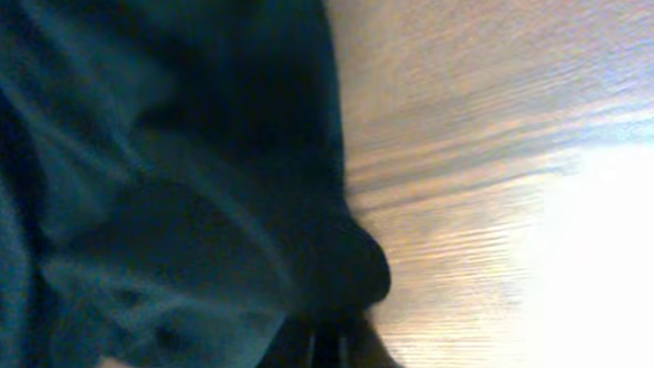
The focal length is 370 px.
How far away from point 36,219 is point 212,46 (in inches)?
7.91

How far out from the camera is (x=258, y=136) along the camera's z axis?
7.88 inches

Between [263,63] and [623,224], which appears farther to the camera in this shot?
[263,63]

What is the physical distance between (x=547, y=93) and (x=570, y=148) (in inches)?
0.94

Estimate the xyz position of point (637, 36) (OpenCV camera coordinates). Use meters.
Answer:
(0.111, -0.053, 0.128)

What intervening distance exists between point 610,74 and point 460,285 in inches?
4.21

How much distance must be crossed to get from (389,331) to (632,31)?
0.551ft

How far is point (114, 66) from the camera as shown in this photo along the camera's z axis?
21.4cm

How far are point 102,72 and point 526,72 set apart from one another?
0.229m

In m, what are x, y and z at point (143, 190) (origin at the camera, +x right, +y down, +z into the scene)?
(-0.120, 0.004, 0.236)

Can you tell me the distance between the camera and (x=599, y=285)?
15.3 centimetres

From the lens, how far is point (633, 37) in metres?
0.129

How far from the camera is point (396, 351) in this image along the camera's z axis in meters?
0.198

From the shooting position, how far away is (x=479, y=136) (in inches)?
6.14

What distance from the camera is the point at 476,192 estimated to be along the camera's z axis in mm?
162

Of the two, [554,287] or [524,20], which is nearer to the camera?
[524,20]

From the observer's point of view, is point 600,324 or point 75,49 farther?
point 75,49

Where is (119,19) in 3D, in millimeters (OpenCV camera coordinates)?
(-118, -94, 204)

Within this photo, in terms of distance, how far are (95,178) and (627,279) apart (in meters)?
0.298

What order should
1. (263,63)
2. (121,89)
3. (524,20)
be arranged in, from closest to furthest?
(524,20), (263,63), (121,89)

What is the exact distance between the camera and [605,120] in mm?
138

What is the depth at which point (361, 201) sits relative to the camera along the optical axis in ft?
0.605

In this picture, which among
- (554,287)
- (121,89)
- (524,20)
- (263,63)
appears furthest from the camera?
(121,89)
